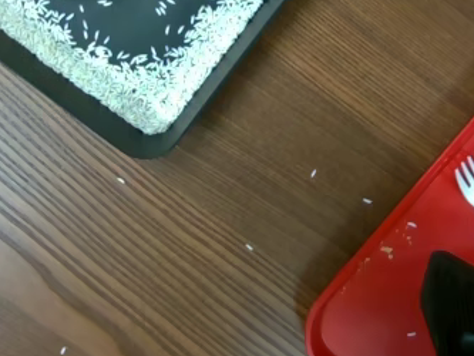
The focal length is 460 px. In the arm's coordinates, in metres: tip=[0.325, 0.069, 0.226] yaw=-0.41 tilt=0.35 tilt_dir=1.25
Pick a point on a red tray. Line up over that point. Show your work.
Red tray: pixel (365, 322)
Going straight down, the gripper lands at: (211, 122)
Offset right in the picture ≈ 0.117 m
Offset up in the picture ≈ -0.150 m
Picture right, in the arm's axes = (cos(yaw), sin(yaw)) = (cos(-0.41), sin(-0.41)) = (0.917, -0.399)
Picture up, in the arm's axes = (-sin(yaw), cos(yaw)) = (0.399, 0.917)
Move = offset right × picture right + offset up × picture up = 0.117 × (0.917, -0.399) + (-0.150) × (0.399, 0.917) = (0.047, -0.184) m
Target = tip + move = (0.325, 0.069) + (0.047, -0.184) = (0.372, -0.115) m
Distance to move = √(0.047² + (-0.184)²) = 0.190 m
Lined up to begin with (within 0.02 m)? 0.190 ≥ 0.02, so no
